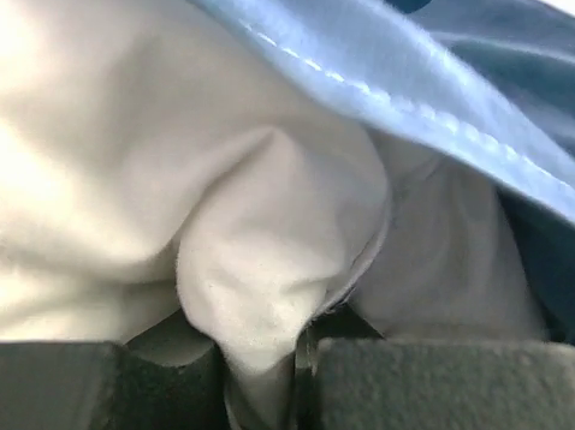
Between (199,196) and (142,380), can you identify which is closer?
(142,380)

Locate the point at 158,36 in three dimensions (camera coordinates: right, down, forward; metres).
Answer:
(-0.024, -0.033, 0.087)

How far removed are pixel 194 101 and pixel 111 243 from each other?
0.103ft

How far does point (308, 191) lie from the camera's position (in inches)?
3.33

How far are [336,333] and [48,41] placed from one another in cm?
7.5

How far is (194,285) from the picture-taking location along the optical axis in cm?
8.2

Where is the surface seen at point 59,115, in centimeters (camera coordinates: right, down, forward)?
(-4.3, -1.9, 8.9)

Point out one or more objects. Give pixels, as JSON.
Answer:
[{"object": "pillowcase hem", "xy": [431, 125]}]

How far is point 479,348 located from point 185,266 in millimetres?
60

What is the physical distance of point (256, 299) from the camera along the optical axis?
7.9 centimetres

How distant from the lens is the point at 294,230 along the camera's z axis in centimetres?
8.4

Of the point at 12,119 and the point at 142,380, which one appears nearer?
the point at 142,380

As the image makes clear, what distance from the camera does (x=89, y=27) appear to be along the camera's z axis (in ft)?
0.286

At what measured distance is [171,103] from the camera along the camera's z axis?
0.295ft

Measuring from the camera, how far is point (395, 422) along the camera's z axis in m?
0.030

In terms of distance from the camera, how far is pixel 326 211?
0.281 feet

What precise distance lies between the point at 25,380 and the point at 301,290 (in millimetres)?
54
